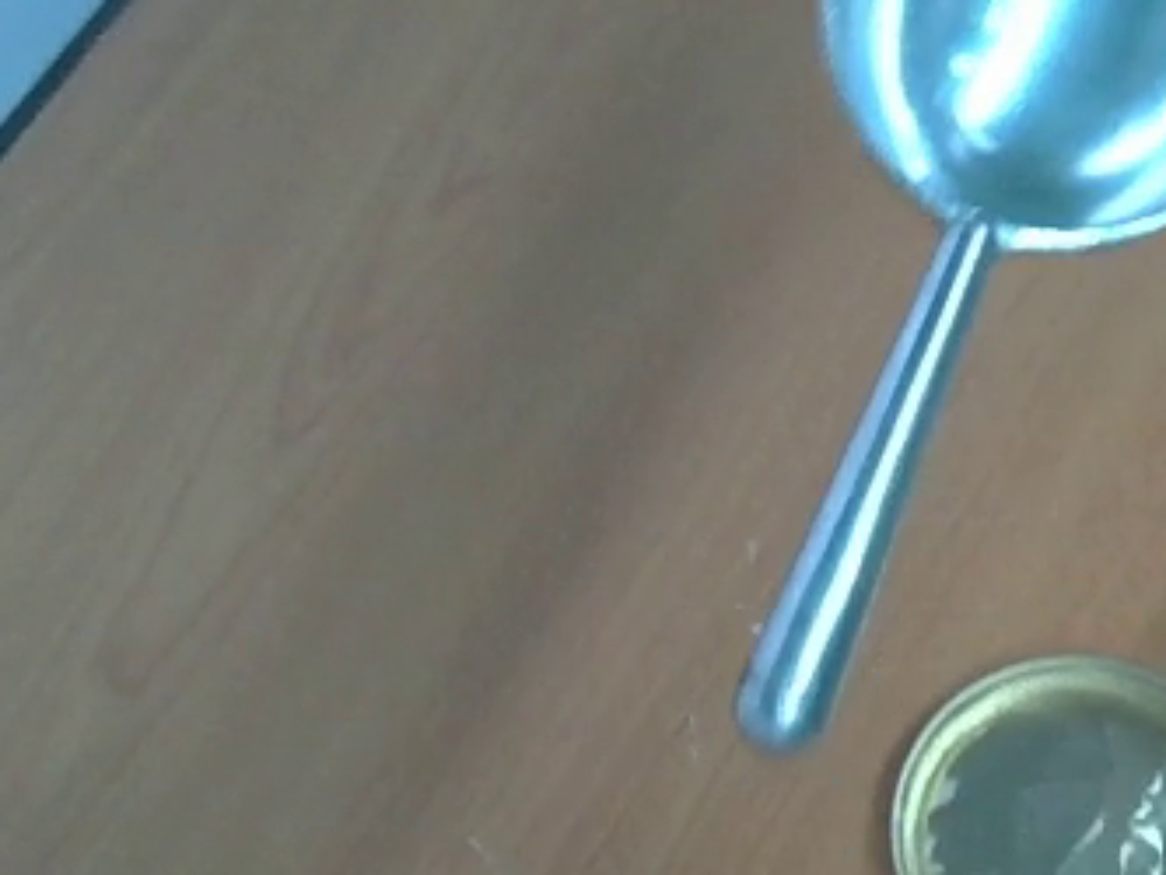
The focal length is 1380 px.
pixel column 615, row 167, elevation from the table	0.0 cm
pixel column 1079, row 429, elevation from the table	0.0 cm
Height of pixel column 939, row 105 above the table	20.4 cm
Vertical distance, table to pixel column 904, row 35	20.7 cm
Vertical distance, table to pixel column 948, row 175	20.3 cm
